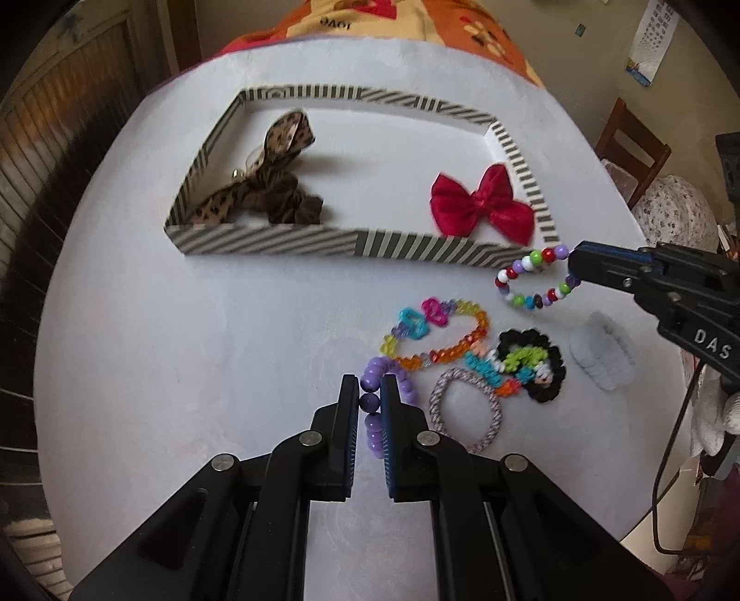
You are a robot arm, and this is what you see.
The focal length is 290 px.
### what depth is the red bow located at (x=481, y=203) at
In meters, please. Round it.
0.23

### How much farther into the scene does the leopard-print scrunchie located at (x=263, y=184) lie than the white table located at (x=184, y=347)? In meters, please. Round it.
0.04

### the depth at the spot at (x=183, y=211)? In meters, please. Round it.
0.18

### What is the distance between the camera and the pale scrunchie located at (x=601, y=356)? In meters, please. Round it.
0.19

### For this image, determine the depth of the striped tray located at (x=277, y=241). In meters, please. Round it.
0.19

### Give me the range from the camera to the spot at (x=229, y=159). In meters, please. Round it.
0.23

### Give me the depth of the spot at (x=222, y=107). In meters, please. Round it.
0.26

